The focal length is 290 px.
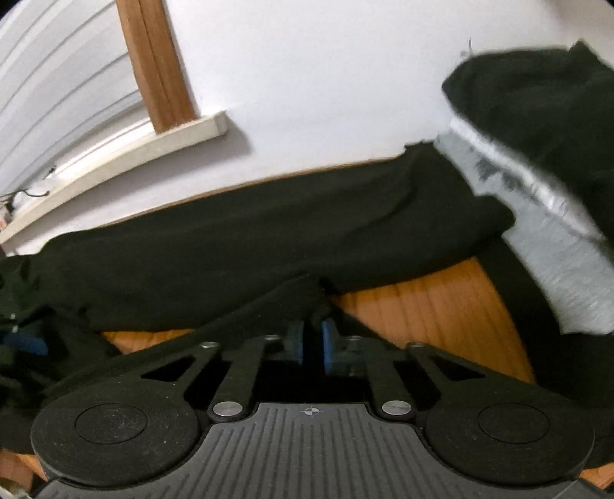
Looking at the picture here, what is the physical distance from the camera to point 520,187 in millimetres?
205

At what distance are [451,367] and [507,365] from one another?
90mm

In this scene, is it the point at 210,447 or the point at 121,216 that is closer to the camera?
the point at 210,447

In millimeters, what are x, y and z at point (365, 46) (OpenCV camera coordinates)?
(66, -269, 289)

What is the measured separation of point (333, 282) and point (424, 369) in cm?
13.2

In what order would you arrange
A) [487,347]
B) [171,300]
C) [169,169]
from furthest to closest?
[169,169] > [171,300] > [487,347]

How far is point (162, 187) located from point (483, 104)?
467 millimetres

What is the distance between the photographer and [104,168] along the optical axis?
1.127ft

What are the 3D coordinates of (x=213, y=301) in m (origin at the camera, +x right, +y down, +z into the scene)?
(-0.077, 0.034, 0.210)

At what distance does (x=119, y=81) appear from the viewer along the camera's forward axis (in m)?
0.35

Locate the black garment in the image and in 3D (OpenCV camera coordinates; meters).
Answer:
(268, 238), at (-0.041, -0.017, 0.258)

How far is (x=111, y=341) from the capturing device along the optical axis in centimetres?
20.4

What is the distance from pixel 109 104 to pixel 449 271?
592mm

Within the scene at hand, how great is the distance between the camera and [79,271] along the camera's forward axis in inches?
10.90

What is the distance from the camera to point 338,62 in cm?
30.5

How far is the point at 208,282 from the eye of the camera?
0.746ft

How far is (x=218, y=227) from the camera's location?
0.954 feet

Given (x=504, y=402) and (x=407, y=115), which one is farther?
(x=407, y=115)
